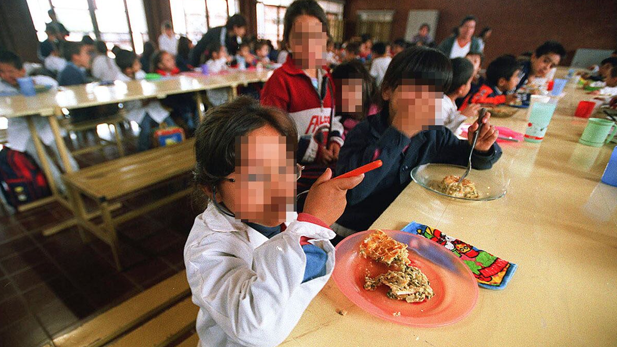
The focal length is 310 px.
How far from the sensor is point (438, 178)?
4.26 feet

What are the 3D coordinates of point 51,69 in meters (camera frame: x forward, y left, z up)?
(4.14, 3.53, 1.43)

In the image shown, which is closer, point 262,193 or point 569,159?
point 262,193

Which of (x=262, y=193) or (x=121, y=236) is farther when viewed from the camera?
(x=121, y=236)

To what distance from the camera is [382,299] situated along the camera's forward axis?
0.70 metres

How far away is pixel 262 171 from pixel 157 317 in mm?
849

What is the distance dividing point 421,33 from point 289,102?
10.5 meters

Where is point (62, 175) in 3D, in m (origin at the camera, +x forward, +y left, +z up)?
(2.06, 1.69, -0.01)

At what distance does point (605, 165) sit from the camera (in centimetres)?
155

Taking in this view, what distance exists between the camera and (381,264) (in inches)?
31.6

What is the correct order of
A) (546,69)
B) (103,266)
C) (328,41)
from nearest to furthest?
(328,41) → (103,266) → (546,69)

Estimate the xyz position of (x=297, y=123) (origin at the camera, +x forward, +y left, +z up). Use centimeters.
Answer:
(168, 6, 27)

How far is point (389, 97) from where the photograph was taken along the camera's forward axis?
48.1 inches

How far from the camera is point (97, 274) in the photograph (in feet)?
6.32

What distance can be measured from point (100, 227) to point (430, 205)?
229cm

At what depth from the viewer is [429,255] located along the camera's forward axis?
0.83 meters

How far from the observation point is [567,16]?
9.11 metres

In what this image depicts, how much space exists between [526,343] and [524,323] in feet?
0.18

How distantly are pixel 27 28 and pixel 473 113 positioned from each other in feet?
24.1

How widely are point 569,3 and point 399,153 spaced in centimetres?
1155

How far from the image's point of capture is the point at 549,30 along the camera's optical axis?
9436 mm

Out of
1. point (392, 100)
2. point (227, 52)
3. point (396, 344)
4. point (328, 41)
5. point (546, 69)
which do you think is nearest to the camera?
point (396, 344)

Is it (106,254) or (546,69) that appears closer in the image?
(106,254)
